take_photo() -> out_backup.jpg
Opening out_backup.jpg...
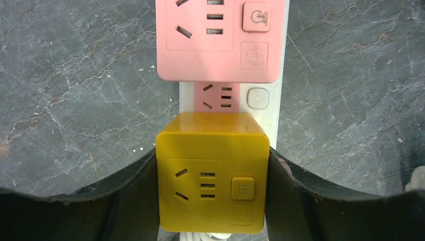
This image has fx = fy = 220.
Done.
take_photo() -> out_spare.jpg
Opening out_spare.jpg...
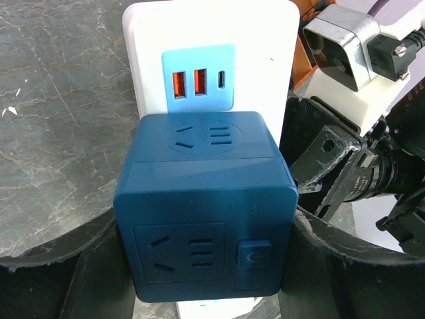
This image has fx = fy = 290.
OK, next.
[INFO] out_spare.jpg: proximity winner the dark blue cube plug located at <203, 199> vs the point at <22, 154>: The dark blue cube plug located at <203, 199>.
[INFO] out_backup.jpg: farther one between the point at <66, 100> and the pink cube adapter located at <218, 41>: The point at <66, 100>.
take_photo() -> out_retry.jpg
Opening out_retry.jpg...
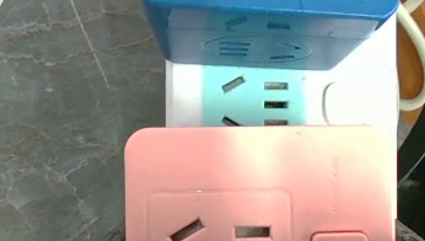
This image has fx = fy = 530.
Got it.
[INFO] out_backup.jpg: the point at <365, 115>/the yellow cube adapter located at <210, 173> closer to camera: The yellow cube adapter located at <210, 173>.
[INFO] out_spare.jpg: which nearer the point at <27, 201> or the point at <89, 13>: The point at <27, 201>.
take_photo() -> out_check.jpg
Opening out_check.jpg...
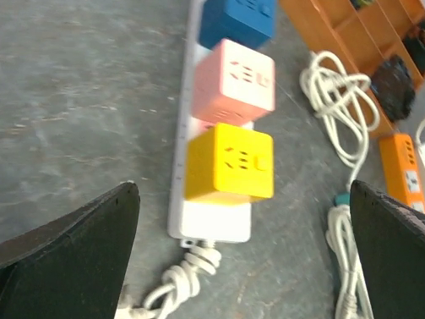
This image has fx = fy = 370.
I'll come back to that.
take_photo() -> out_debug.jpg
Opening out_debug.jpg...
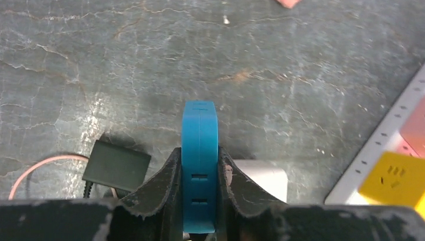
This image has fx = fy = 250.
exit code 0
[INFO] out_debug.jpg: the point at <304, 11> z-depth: 10.8 inches.
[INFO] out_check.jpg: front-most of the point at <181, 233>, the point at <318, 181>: The point at <181, 233>.
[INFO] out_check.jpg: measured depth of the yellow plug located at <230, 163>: 11.9 inches.
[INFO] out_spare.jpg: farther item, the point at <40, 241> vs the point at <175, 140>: The point at <40, 241>.
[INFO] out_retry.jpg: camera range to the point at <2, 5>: 9.5 inches.
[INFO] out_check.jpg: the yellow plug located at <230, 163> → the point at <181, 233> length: 3.3 inches.
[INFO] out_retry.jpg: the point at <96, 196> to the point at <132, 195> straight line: 5.7 inches.
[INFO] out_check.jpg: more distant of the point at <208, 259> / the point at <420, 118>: The point at <420, 118>.
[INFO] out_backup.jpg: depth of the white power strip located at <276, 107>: 6.5 inches.
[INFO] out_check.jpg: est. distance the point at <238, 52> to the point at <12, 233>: 9.4 inches.
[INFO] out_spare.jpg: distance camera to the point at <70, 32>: 11.3 inches.
